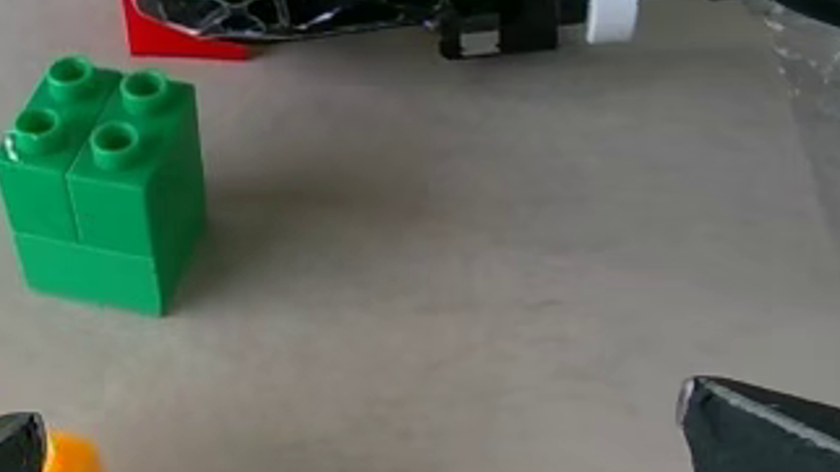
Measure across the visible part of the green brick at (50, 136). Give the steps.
Actual size: about 3.7 cm
Opposite edges: (24, 233), (72, 57)
Size in pixels = sqrt((72 - 24)^2 + (233 - 57)^2) = 182 px
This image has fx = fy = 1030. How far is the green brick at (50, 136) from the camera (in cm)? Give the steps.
Depth = focal length * actual size / size in pixels = 1030 * 3.7 / 182 = 20.9 cm
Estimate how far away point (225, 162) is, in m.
0.244
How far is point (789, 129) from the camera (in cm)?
24.3
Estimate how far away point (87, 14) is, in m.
0.279
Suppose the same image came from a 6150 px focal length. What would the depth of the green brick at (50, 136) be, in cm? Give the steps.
Depth = focal length * actual size / size in pixels = 6150 * 3.7 / 182 = 125.0 cm
